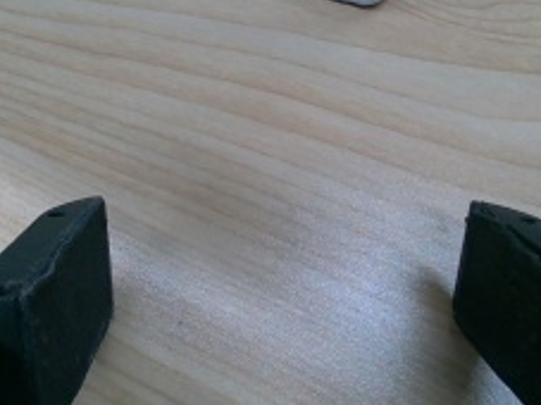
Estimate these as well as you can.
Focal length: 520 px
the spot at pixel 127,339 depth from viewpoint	10 centimeters
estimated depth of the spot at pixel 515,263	8 centimeters
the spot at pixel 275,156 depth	12 centimeters
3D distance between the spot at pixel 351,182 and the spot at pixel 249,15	6 centimeters
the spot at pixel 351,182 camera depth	12 centimeters
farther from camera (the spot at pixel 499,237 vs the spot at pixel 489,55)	the spot at pixel 489,55
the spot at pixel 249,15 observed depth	15 centimeters
